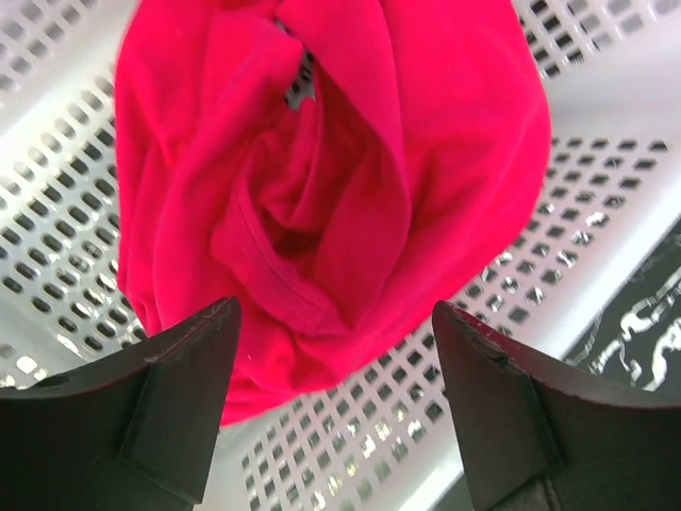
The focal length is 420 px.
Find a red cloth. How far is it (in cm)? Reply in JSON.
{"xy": [346, 212], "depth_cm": 17.6}
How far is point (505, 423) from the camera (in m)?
0.089
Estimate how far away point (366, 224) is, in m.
0.168
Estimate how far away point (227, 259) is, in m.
0.168
